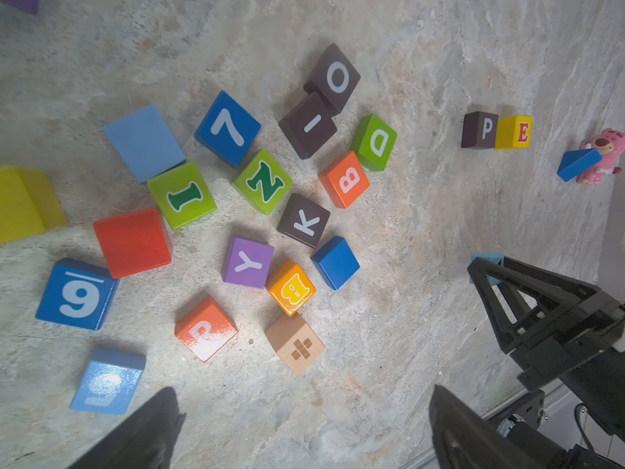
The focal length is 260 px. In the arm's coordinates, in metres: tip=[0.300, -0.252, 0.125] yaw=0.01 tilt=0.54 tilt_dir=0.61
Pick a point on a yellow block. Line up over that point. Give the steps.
Yellow block: at (515, 126)
Spot straight below the gripper: (238, 294)
Error right in the image: about 0.274 m
Error up in the image: about 0.131 m
Image right, in the arm's axes = (cos(yaw), sin(yaw)) = (cos(0.01), sin(0.01)) = (1.000, 0.010)
Image up, in the arm's axes = (-sin(yaw), cos(yaw)) = (-0.010, 1.000)
Move = error right * image right + error up * image up = 0.274 * (1.000, 0.010) + 0.131 * (-0.010, 1.000) = (0.273, 0.134) m
Target = tip + move = (0.300, -0.252) + (0.273, 0.134) = (0.573, -0.118) m
Distance to move = sqrt(0.273^2 + 0.134^2) = 0.304 m
Lined up to begin with (within 0.02 m)? 0.304 >= 0.02, so no
